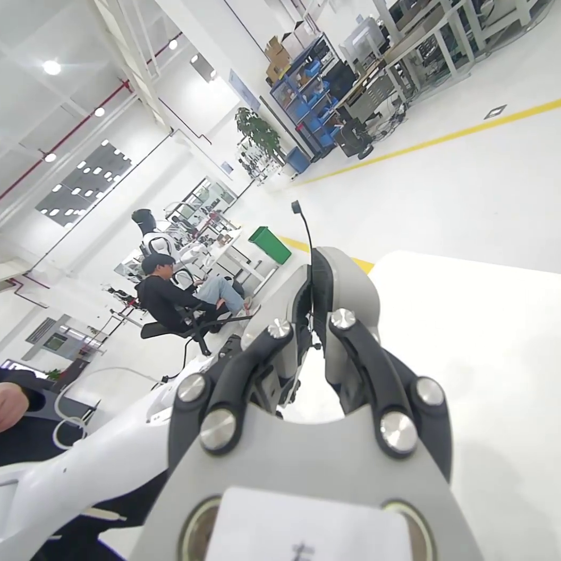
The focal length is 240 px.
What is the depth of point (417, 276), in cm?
50.1
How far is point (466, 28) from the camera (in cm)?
275.7
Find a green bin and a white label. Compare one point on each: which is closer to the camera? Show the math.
Green bin: pixel (262, 238), depth ≈ 269.5 cm
White label: pixel (258, 525), depth ≈ 4.4 cm
Depths: 4.4 < 269.5
Answer: white label
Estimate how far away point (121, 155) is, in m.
5.410
